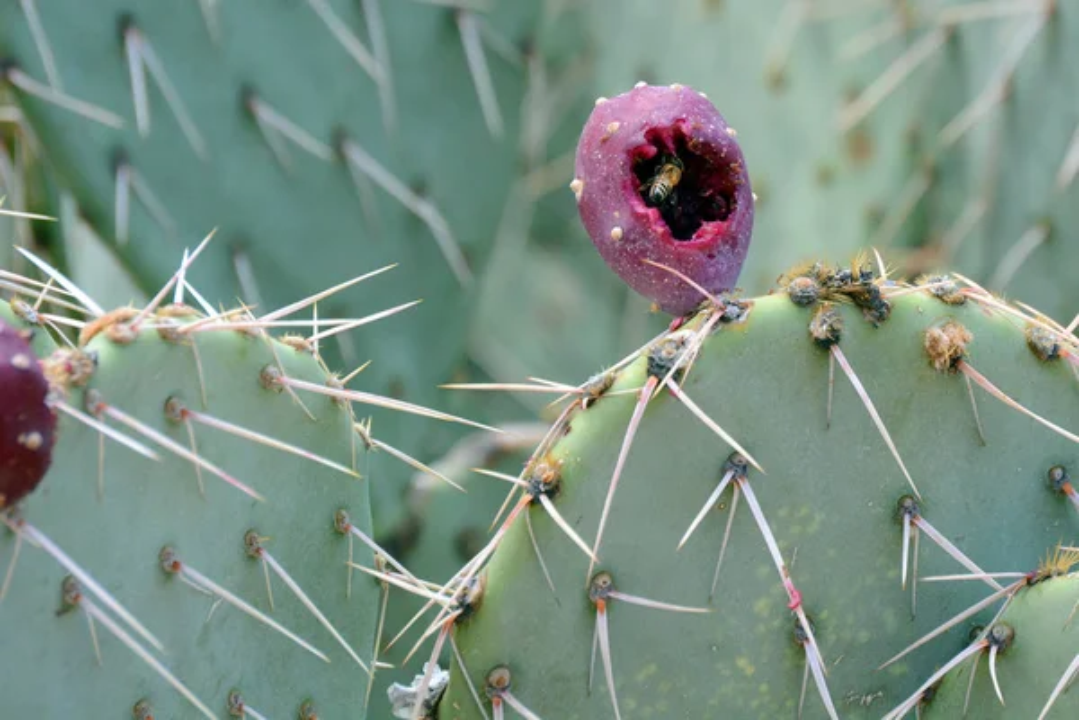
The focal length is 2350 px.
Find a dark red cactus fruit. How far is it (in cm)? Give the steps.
Location: (664, 193)
Opposite edges: (633, 89), (698, 303)
Apparent size = sqrt((698 - 633)^2 + (303 - 89)^2) = 224 px
Physical size: about 6.0 cm
Distance = focal length * physical size / apparent size = 2350 * 6.0 / 224 = 62.9 cm
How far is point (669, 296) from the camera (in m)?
0.64
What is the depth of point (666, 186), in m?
0.63
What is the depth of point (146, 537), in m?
0.62
